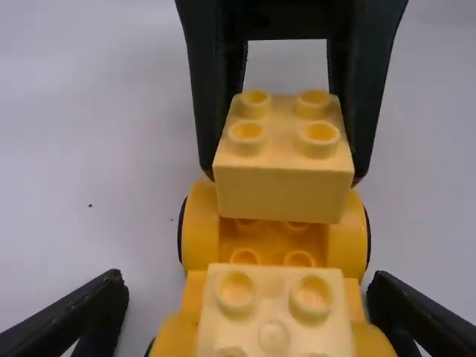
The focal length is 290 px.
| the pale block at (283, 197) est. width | 33 millimetres. |
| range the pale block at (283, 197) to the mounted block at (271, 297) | 24 millimetres. |
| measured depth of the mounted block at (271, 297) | 65 millimetres. |
